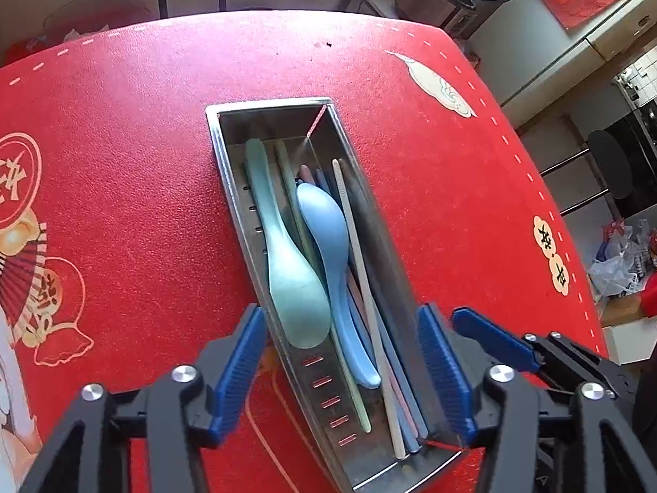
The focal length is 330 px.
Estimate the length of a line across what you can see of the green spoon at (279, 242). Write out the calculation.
True size: about 14.7 cm
Edge pixels: (245, 145), (316, 345)
Size in the image = sqrt((316 - 245)^2 + (345 - 145)^2) = 212 px
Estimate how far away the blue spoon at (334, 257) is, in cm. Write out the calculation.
True size: about 14.4 cm
Edge pixels: (314, 185), (372, 388)
Size in the image = sqrt((372 - 314)^2 + (388 - 185)^2) = 211 px
Distance = focal length * true size / size in the image = 330 * 14.4 / 211 = 22.5 cm
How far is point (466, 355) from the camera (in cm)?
9.0
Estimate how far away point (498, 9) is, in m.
1.280
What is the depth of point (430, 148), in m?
0.333
